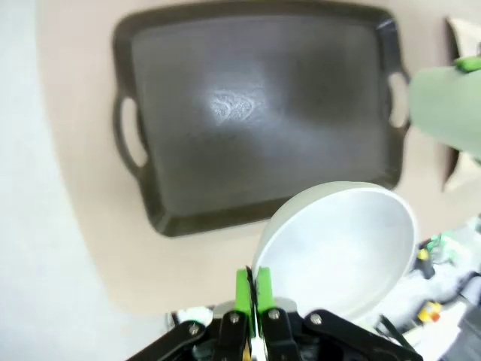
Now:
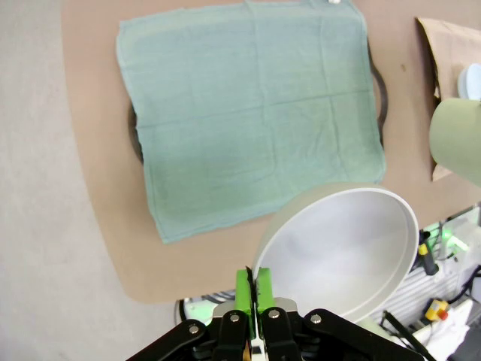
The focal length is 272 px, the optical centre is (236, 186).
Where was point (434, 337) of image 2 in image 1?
[425, 338]
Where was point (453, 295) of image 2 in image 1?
[447, 297]
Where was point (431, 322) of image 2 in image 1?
[423, 323]
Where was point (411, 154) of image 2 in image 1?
[427, 164]
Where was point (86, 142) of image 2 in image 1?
[69, 146]
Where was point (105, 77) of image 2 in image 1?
[92, 67]
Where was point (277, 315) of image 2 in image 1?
on the gripper
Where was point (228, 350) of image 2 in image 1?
on the gripper
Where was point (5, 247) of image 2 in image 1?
out of view
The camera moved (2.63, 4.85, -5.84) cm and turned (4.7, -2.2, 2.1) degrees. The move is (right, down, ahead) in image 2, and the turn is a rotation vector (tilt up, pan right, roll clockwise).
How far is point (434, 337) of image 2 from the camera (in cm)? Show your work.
Same point in image 1: (425, 338)
Lens distortion: too large to triangulate
Depth: about 84.7 cm
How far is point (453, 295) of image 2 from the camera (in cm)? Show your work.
Same point in image 1: (447, 297)
Lens distortion: too large to triangulate
Depth: about 91.6 cm
